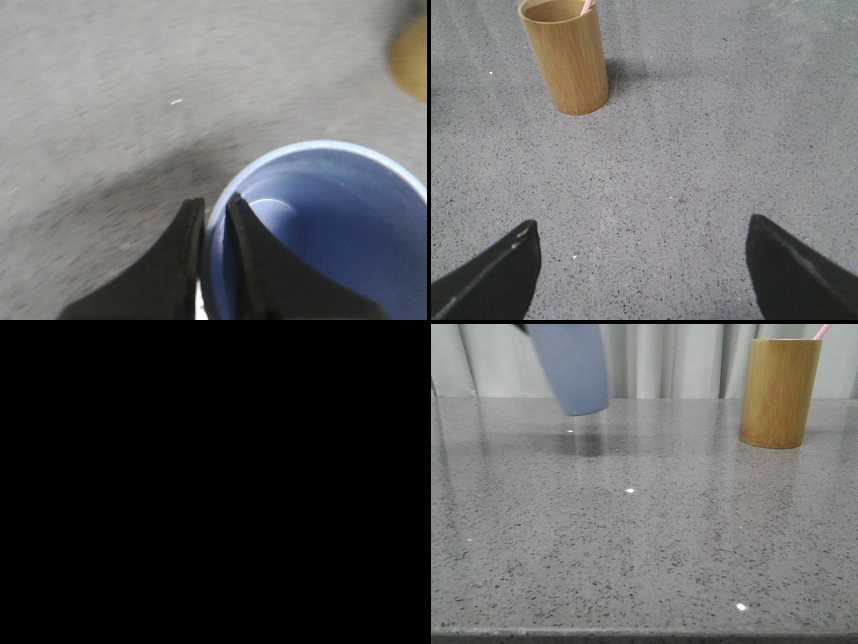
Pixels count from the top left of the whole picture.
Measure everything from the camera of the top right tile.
The holder located at [566, 58]: lateral and vertical shift needed to align the TCP? (Unit: inches) Format: JSON Positive means right and down.
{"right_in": -4, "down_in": -2}

What's the approach-axis offset to the holder located at [566, 58] from the fingertips? (Unit: inches) Format: JSON
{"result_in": 11}

